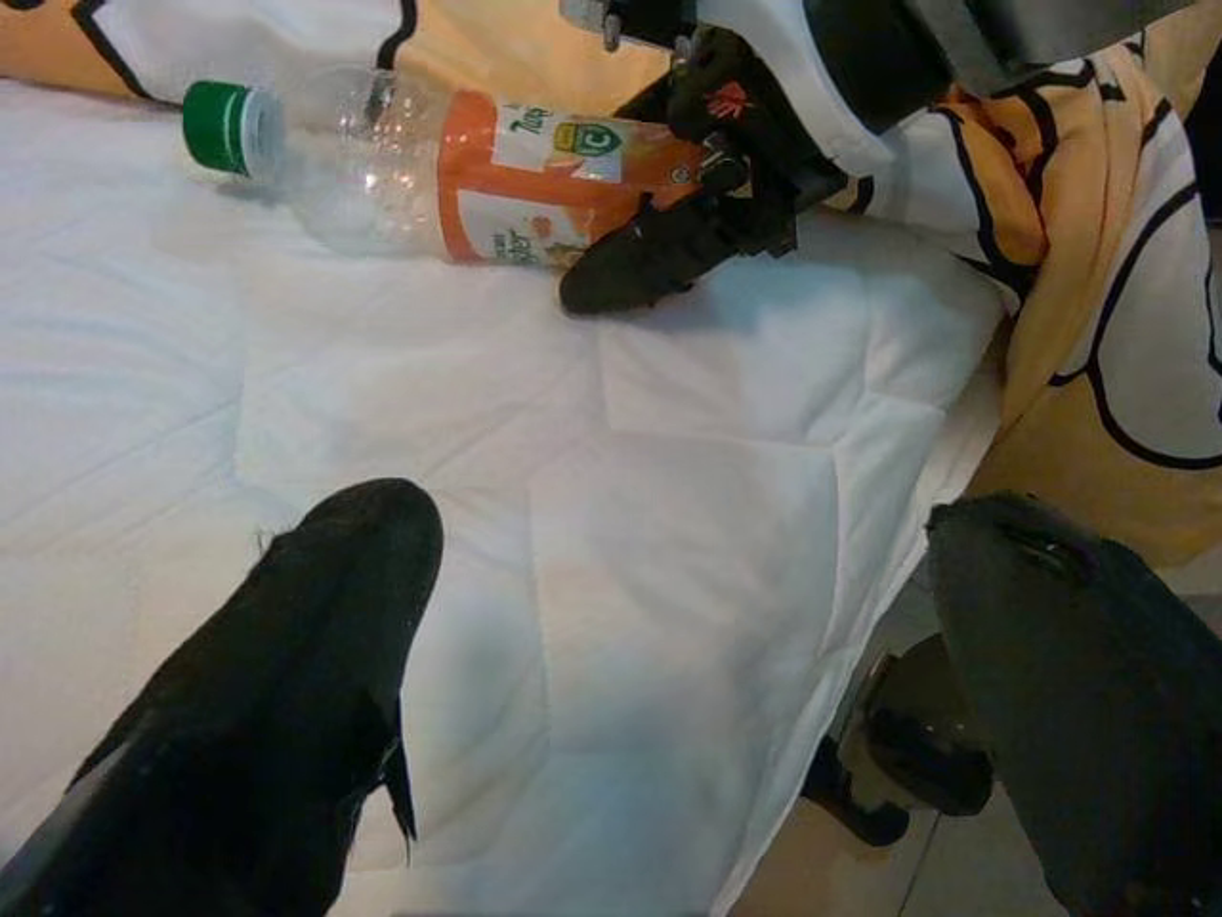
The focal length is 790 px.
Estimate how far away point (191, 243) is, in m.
0.273
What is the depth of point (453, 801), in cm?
21.2
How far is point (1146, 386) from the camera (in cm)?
34.6
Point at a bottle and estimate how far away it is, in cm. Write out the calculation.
Position in the image: (392, 163)
Edge pixels: (188, 148), (691, 184)
Apparent size = √((691 - 188)² + (184 - 148)²) = 504 px
Physical size ≈ 16.8 cm
Distance from the camera = focal length × physical size / apparent size = 790 × 16.8 / 504 = 26.3 cm
